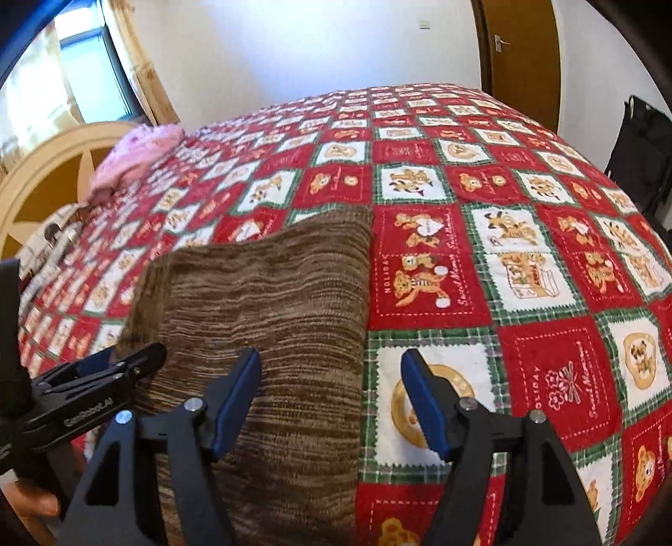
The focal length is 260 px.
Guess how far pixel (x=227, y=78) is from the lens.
143.6cm.
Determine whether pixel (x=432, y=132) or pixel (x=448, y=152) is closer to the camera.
Pixel (x=448, y=152).
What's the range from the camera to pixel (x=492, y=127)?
37.7cm.
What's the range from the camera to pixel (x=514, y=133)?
34.7cm.
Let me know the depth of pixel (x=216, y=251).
21.3cm.
